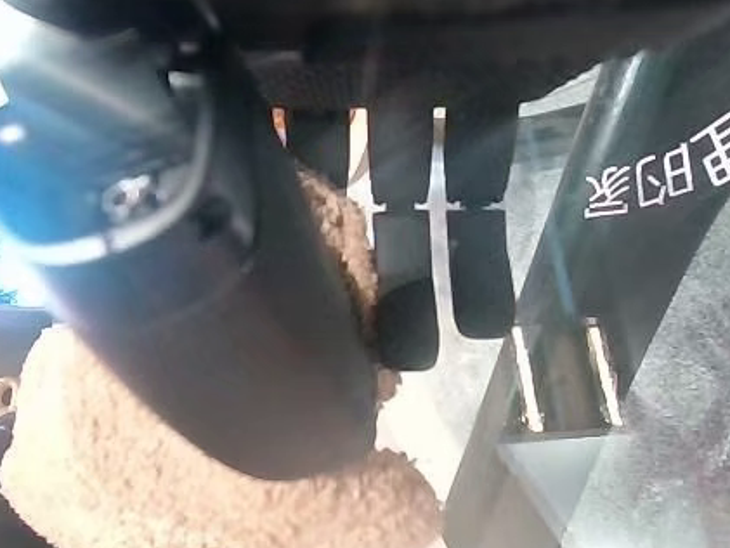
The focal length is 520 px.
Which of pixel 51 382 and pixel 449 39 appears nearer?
pixel 449 39

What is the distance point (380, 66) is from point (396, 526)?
83 millimetres

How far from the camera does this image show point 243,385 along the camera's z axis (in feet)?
0.253

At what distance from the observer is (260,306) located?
0.226 feet

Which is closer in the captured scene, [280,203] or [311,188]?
[280,203]

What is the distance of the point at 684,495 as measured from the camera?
0.252 meters

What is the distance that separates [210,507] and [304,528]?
1.8 cm

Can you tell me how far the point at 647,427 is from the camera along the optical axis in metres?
0.271

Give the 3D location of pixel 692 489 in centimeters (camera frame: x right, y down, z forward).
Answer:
(14.8, 9.8, 24.7)

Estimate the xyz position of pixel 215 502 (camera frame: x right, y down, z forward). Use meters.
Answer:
(-0.028, 0.043, 0.100)

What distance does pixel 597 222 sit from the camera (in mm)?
293

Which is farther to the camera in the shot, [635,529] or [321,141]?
[635,529]

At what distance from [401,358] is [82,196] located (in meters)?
0.065

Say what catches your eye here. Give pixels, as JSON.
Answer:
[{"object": "cloth", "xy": [231, 515]}]

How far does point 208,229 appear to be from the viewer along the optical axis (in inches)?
2.34

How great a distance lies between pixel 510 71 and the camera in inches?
2.85

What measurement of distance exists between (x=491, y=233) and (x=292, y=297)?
2.73 inches

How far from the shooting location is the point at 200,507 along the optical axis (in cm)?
10.0
